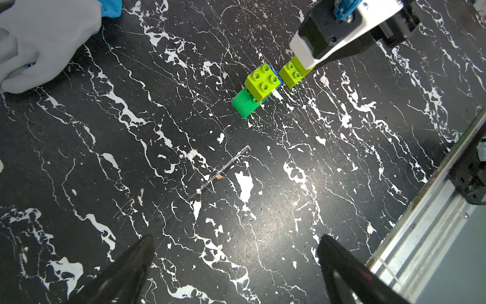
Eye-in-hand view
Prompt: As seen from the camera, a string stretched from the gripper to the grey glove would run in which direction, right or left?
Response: Left

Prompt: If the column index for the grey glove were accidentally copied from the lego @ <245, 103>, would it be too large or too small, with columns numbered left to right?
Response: Too large

